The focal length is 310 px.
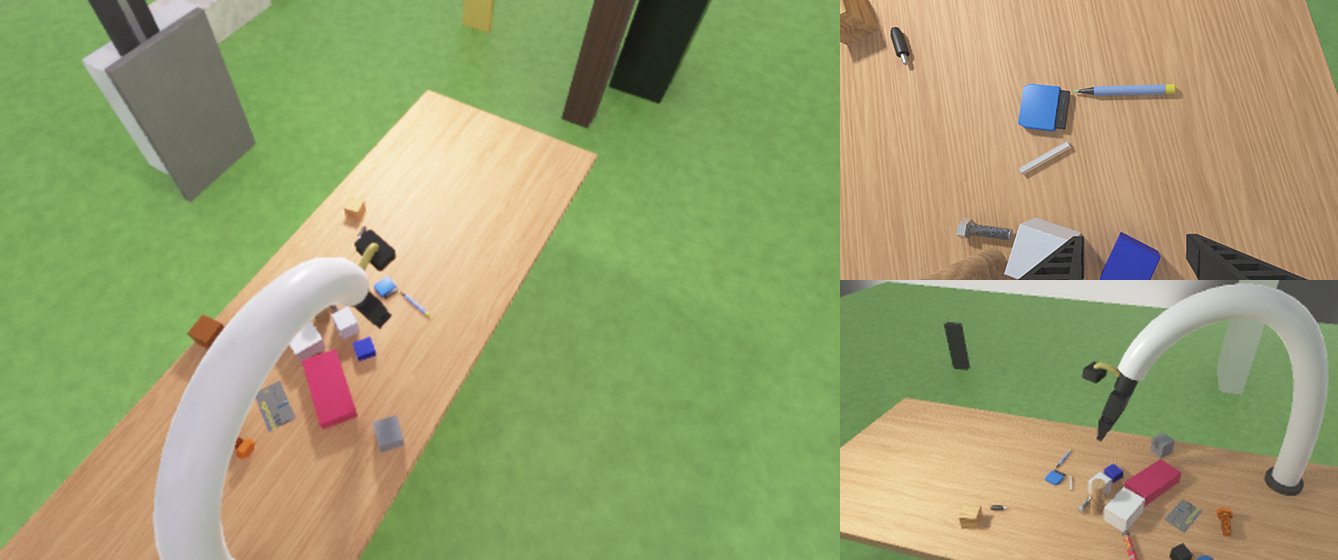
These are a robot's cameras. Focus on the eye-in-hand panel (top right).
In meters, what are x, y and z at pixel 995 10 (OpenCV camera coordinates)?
(-0.092, -0.128, 0.308)

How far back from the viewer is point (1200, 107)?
27.0 cm

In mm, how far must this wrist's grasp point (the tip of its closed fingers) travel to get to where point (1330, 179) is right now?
203

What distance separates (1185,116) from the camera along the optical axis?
271mm

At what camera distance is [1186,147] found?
26.7cm

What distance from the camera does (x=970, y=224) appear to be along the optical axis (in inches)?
10.69

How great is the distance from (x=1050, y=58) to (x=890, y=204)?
0.670 ft

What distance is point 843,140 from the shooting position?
309 millimetres

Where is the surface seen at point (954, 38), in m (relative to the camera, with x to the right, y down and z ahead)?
(-0.133, -0.101, 0.309)

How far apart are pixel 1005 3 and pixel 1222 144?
24.3 centimetres

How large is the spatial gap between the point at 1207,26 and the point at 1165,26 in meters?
0.04

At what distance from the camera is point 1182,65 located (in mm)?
277

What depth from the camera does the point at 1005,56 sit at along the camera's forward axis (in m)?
0.30

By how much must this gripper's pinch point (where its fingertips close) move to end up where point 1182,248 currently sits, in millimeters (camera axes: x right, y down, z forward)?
(55, 40, 112)

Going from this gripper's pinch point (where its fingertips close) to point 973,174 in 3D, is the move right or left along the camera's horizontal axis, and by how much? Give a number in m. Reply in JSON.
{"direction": "left", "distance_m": 0.128}

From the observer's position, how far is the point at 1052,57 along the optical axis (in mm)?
293

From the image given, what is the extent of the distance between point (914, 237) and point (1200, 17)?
1.077 feet

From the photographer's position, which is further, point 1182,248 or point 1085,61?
point 1085,61

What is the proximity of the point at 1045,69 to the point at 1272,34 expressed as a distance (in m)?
0.20

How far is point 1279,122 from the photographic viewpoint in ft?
0.85

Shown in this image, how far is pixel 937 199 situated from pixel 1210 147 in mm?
249

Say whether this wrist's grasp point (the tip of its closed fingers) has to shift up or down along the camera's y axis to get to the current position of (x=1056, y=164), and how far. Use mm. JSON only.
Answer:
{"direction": "up", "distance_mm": 28}

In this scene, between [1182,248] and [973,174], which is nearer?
[1182,248]

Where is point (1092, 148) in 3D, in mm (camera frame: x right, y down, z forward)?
(3, 8, 277)
